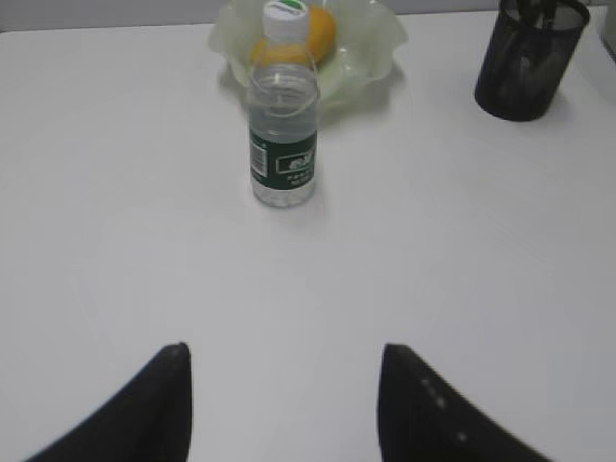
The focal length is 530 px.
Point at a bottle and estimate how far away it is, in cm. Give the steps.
Location: (284, 86)
Opposite edges: (248, 103), (317, 103)
Size in the image = 317 − 248 = 69 px
True size ≈ 5.4 cm
Distance = focal length × true size ÷ size in the image = 530 × 5.4 ÷ 69 = 41.5 cm
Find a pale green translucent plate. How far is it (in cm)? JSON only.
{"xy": [370, 29], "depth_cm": 60.4}
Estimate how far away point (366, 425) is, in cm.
35.6
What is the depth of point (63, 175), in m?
0.513
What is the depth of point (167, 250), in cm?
45.3
